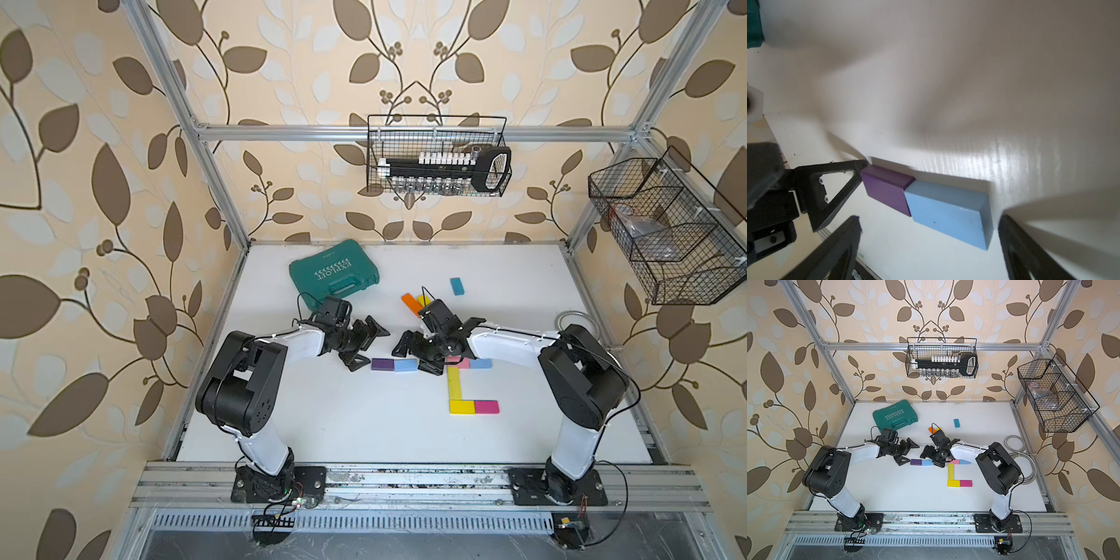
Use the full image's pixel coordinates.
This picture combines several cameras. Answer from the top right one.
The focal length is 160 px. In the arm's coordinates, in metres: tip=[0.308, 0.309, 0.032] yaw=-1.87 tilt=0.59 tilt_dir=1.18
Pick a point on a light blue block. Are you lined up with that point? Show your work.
Light blue block: pixel (948, 218)
Spot straight below the gripper: (936, 214)
Error right in the image ≈ 0.009 m
Error up in the image ≈ 0.003 m
Image right, in the arm's axes = (cos(yaw), sin(yaw)) = (cos(-1.87), sin(-1.87)) = (-0.295, -0.956)
Image up, in the arm's axes = (-sin(yaw), cos(yaw)) = (0.956, -0.295)
Move = error right × image right + error up × image up = 0.009 × (-0.295, -0.956) + 0.003 × (0.956, -0.295) = (0.000, -0.009) m
Target = tip + move = (0.308, 0.309) + (0.000, -0.009) = (0.308, 0.300) m
Distance to move = √(0.000² + (-0.009)²) = 0.009 m
Lined up (within 0.02 m)? 0.009 < 0.02, so yes
